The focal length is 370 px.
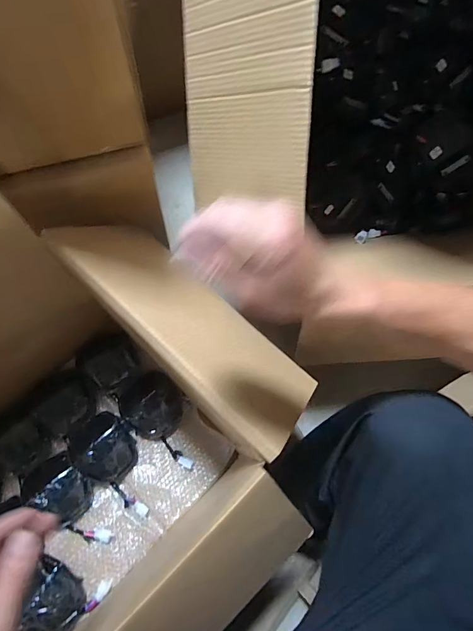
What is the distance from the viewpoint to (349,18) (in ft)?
2.405

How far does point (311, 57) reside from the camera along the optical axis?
0.414m

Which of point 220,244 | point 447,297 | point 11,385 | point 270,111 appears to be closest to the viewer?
point 220,244

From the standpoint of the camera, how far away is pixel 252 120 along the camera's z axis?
0.498 m

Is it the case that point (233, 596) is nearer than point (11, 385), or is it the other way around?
point (233, 596)

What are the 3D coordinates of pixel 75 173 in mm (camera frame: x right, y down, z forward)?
(-243, -212, 561)

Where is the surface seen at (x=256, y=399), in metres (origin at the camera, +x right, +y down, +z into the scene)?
(0.025, 0.106, 0.457)

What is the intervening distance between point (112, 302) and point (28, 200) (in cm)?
23.3

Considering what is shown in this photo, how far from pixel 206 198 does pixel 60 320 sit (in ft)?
1.660

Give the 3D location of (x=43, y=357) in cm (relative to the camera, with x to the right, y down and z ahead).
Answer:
(-44.6, 9.7, 83.5)

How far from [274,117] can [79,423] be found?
674 mm

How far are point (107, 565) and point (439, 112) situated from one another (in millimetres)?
1152

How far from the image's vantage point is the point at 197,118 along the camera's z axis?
0.548m

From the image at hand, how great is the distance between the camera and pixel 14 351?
770 millimetres

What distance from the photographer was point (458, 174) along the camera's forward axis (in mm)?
792

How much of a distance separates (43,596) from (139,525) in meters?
0.197

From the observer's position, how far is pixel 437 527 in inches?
13.23

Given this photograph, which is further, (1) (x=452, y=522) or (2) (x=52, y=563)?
(2) (x=52, y=563)

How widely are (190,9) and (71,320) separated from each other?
2.189 feet

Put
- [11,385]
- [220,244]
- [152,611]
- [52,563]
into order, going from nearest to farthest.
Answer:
[220,244]
[152,611]
[52,563]
[11,385]

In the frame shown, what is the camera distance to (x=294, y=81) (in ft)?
1.431

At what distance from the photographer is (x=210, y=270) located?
28.4cm

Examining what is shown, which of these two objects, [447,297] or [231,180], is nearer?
[447,297]
